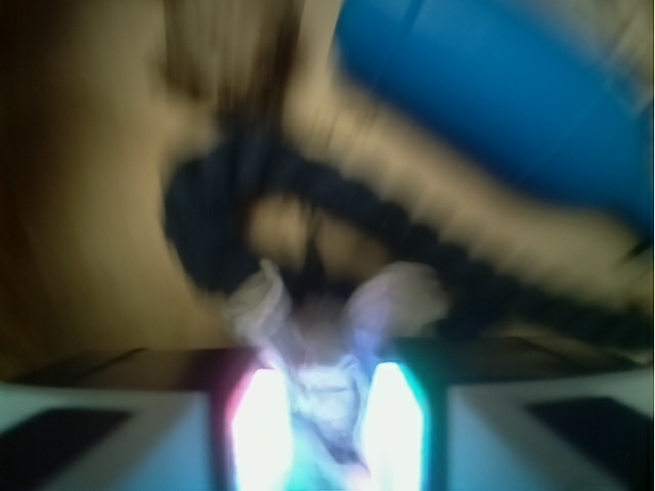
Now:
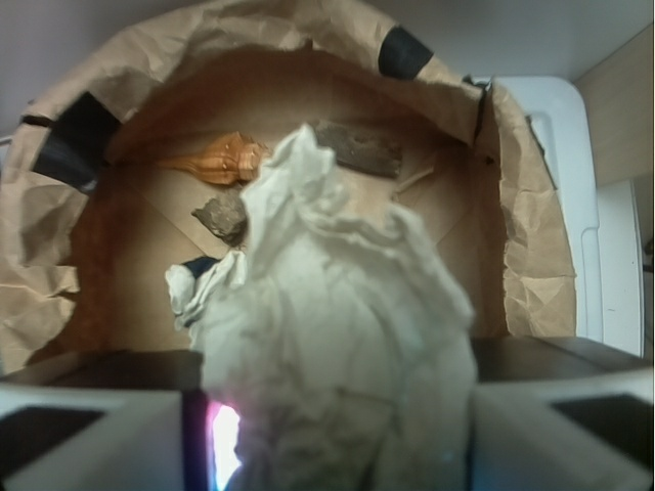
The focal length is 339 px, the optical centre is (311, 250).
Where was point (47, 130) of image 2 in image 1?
out of view
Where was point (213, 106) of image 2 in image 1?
out of view
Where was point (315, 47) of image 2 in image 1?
out of view
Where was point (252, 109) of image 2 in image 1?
out of view
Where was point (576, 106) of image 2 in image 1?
out of view
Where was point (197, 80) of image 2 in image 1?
out of view
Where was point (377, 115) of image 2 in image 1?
out of view
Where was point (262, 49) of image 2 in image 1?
out of view
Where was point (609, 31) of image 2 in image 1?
out of view
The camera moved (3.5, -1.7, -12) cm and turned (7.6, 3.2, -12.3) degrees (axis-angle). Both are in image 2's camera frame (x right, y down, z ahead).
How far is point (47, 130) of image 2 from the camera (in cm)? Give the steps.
In image 1: out of view, so can't triangulate
Depth ≈ 12.5 cm
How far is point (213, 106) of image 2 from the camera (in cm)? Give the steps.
In image 1: out of view, so can't triangulate
Depth ≈ 20.4 cm
